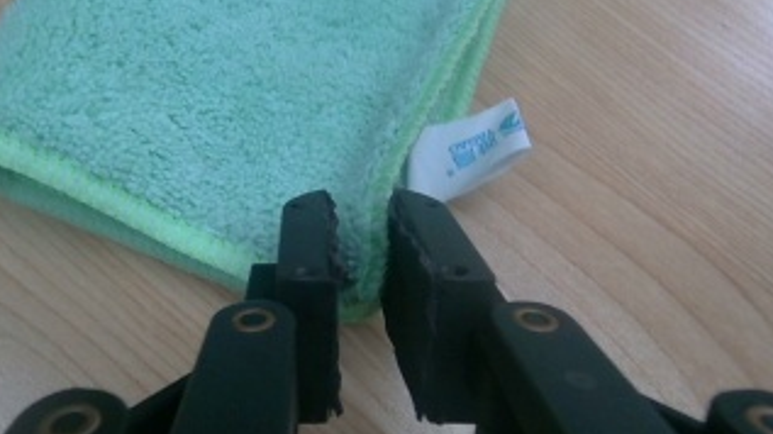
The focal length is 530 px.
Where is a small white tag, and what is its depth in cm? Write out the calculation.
Position in the image: (466, 149)
Opposite edges: (409, 174), (526, 131)
Apparent size = √((526 - 409)² + (174 - 131)²) = 125 px
Actual size ≈ 2.5 cm
Distance = focal length × actual size / apparent size = 530 × 2.5 / 125 = 10.6 cm
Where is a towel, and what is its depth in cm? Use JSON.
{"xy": [223, 59], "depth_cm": 13.9}
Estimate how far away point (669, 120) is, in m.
0.144
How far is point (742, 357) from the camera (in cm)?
12.0
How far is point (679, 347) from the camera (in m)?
0.121
